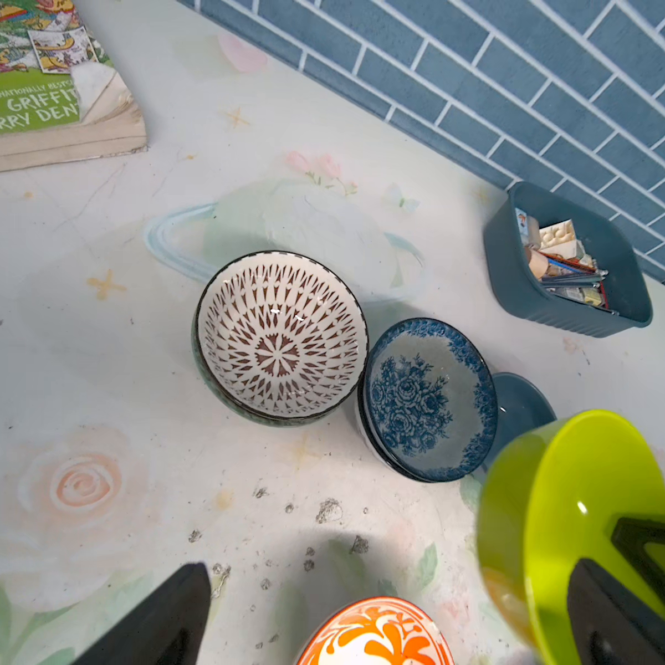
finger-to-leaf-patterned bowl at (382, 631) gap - 206mm
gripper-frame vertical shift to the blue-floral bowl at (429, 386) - 89mm down
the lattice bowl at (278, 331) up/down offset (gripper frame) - 29mm down
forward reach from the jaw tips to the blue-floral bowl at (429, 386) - 228mm
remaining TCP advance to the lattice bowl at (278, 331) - 210mm
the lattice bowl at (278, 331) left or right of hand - Left
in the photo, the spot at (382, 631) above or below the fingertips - Below
